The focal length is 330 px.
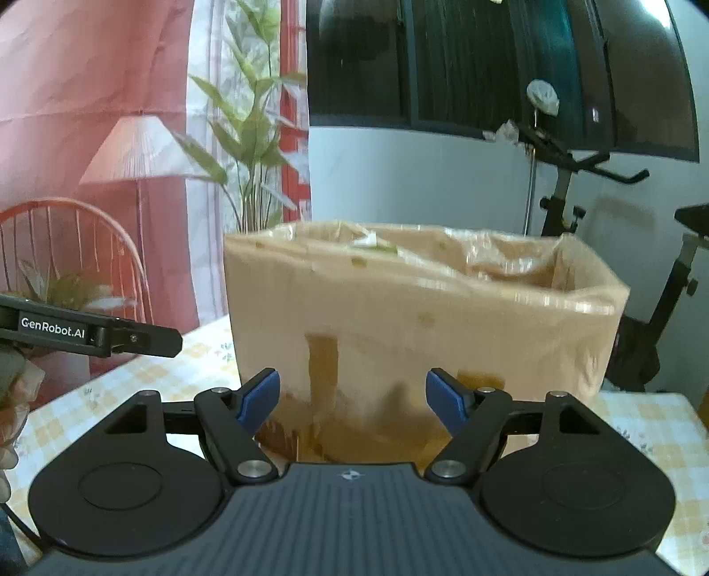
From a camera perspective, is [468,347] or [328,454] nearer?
[468,347]

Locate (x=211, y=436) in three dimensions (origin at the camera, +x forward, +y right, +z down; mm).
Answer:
(67, -33, 34)

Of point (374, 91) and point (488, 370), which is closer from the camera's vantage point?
point (488, 370)

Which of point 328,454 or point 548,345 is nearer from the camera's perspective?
point 548,345

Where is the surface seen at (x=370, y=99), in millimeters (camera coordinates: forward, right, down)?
(1259, 86, -836)

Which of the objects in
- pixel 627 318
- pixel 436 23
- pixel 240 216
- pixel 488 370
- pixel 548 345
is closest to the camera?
pixel 548 345

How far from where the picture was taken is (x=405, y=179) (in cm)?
124.3

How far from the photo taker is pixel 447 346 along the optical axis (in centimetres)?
17.7

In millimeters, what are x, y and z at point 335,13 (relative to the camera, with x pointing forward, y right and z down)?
(1087, -70, -1245)

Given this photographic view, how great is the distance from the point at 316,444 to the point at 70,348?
0.209 m

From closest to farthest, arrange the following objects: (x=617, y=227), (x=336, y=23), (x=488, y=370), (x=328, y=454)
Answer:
1. (x=488, y=370)
2. (x=328, y=454)
3. (x=617, y=227)
4. (x=336, y=23)

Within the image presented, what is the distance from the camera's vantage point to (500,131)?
4.442 ft

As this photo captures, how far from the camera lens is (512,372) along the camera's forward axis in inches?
6.33

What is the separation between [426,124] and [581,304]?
139.7 cm

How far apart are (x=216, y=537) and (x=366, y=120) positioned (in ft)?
4.577

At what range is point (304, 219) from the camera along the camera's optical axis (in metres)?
0.872

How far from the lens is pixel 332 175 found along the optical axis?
1145mm

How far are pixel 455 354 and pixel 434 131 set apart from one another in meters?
1.384

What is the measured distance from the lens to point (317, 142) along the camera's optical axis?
42.95 inches

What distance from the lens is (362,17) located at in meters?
1.125

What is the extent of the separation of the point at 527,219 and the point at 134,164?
5.243 ft

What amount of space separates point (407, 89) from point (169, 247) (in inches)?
48.21

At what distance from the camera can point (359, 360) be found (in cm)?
21.3
